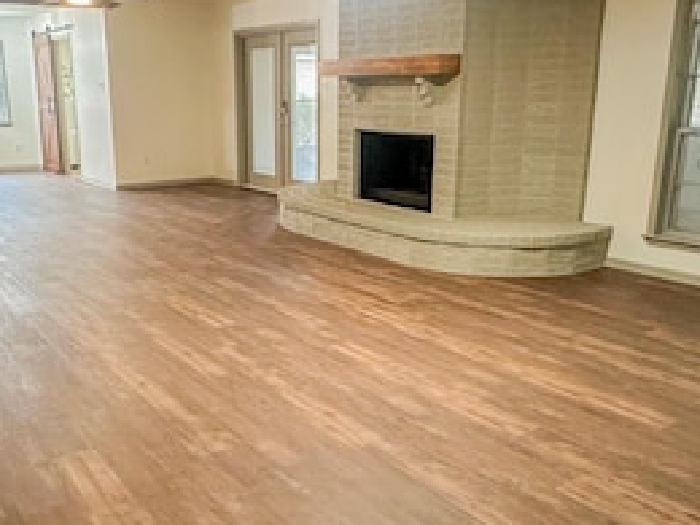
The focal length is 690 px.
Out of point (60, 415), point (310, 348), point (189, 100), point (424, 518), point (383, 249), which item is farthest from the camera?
point (189, 100)

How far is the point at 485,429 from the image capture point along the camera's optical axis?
3.00 meters

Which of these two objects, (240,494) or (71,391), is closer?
(240,494)

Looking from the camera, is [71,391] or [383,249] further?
[383,249]

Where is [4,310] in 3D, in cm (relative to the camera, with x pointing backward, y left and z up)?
(-426, 223, -32)

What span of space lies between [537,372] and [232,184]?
6.92 metres

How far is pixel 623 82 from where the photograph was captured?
5.46 metres

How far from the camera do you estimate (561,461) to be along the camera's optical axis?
2754mm

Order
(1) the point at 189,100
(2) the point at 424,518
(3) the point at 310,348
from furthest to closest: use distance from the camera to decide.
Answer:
(1) the point at 189,100 → (3) the point at 310,348 → (2) the point at 424,518

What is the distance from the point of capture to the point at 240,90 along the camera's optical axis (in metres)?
9.35

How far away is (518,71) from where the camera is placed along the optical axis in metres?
5.68

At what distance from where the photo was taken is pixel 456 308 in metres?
4.62

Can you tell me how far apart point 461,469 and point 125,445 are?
133cm

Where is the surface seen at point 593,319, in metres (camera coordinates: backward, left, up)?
(-4.46, -1.49, -0.36)

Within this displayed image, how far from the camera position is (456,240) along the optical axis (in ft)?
17.5

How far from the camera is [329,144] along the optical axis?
809 centimetres

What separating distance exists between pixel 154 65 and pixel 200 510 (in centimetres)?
800

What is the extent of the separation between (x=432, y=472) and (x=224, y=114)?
7995mm

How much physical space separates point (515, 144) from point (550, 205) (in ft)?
1.93

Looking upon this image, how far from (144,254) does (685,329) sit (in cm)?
410

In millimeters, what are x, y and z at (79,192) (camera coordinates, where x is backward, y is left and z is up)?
(-8910, 3615, 905)

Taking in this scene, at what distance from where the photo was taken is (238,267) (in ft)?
18.1
